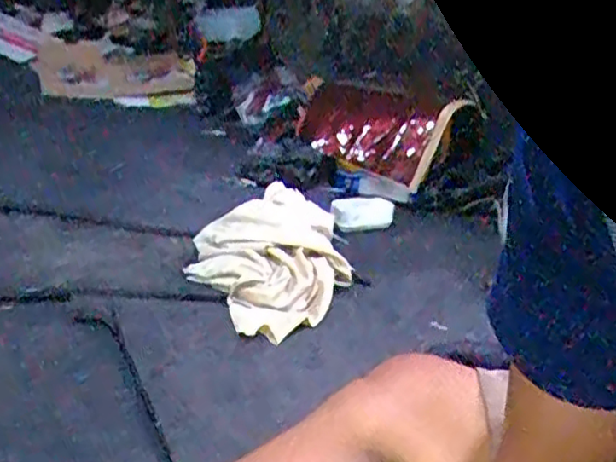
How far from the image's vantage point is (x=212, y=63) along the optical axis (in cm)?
213.3

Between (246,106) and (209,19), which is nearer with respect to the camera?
(246,106)

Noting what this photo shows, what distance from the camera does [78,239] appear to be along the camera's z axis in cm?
93.2

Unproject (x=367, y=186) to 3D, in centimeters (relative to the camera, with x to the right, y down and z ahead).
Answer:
(13.6, -10.3, 151.1)

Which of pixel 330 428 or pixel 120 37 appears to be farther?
pixel 120 37

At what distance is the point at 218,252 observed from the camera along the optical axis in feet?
3.347

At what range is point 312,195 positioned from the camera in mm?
1419

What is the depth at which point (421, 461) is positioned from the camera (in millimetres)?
497

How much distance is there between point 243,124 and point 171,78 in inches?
19.08

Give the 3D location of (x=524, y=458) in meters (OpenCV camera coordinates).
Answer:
(0.126, 0.132, 0.382)

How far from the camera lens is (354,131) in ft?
4.747

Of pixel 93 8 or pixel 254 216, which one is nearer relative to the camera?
pixel 254 216

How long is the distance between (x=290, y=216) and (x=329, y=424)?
0.599 meters

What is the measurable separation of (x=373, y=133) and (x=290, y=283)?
57.5cm

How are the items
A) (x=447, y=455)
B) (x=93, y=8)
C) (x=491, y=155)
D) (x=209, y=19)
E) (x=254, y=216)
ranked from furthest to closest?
(x=209, y=19)
(x=93, y=8)
(x=491, y=155)
(x=254, y=216)
(x=447, y=455)

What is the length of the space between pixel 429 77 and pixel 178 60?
1.177m

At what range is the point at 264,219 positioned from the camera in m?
1.071

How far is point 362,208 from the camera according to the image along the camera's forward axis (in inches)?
50.52

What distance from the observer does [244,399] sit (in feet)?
2.896

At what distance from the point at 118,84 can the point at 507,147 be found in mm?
1368

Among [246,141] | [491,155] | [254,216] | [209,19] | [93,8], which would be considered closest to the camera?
[254,216]

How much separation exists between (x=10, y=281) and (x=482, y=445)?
619 mm

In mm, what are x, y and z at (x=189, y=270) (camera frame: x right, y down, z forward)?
(-180, 61, 1004)
